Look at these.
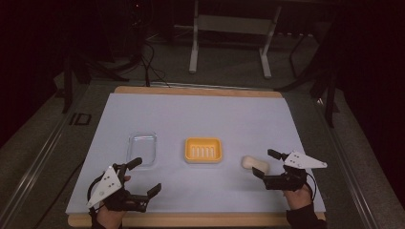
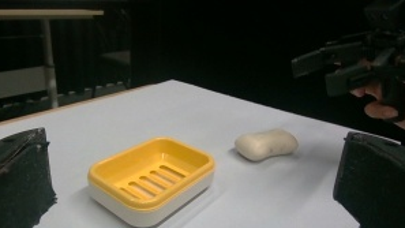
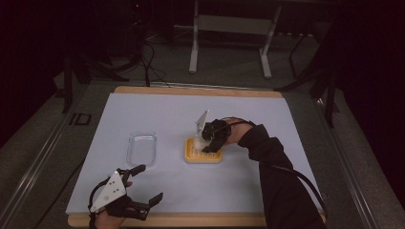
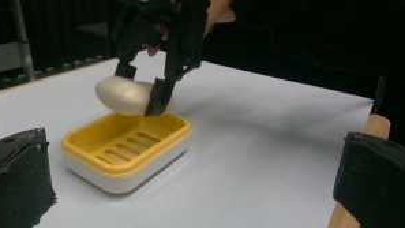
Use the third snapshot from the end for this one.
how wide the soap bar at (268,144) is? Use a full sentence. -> The soap bar at (268,144) is approximately 3.7 centimeters in width.
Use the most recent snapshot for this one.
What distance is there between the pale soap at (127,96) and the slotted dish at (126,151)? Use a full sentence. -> A string stretched from the pale soap at (127,96) to the slotted dish at (126,151) would measure 8.4 centimeters.
